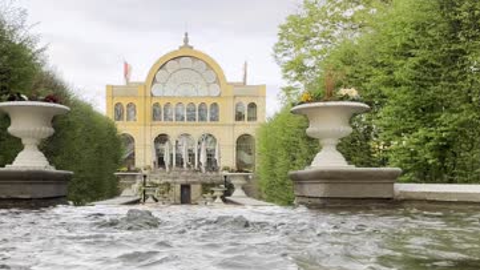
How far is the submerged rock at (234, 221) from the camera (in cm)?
535.9
